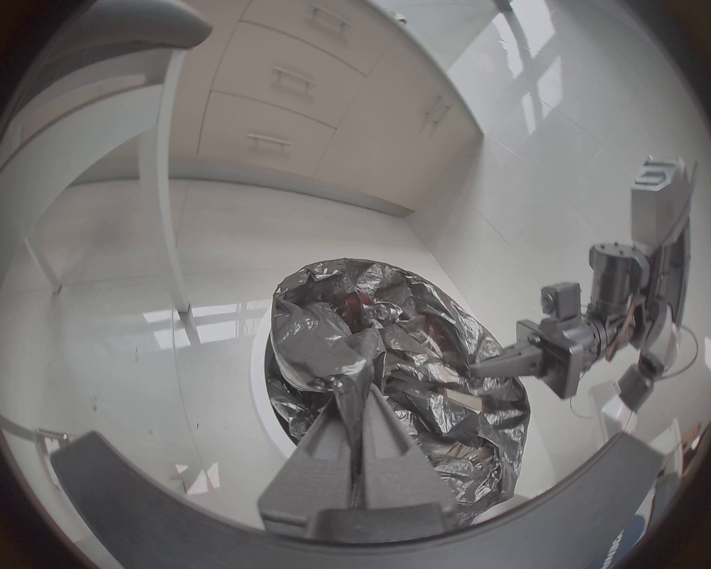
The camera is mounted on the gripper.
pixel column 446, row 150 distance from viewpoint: 33.9in.
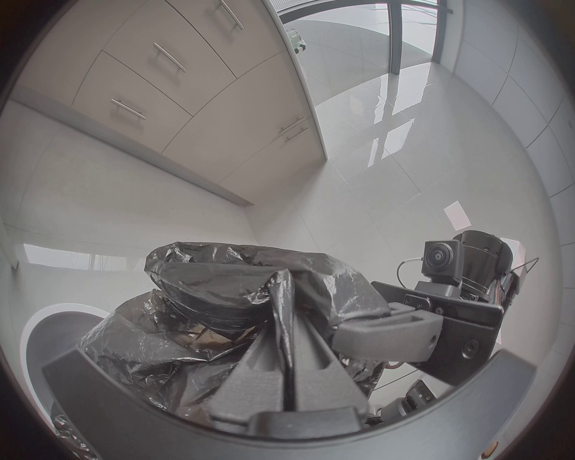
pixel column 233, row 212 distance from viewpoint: 43.5in.
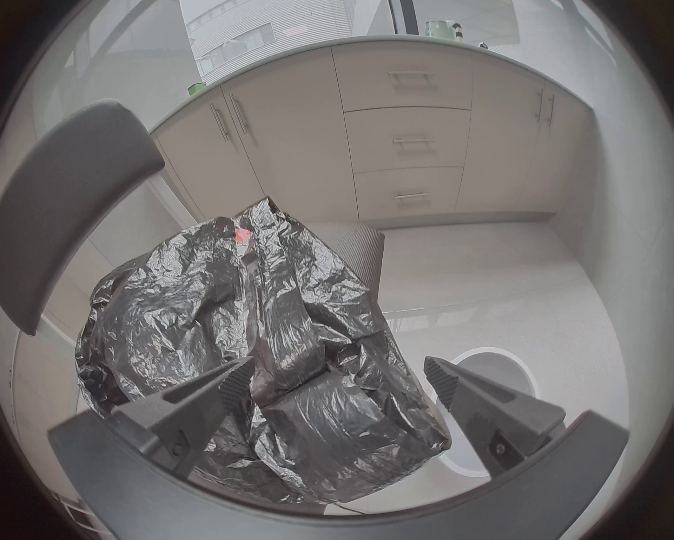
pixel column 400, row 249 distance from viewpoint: 31.7in.
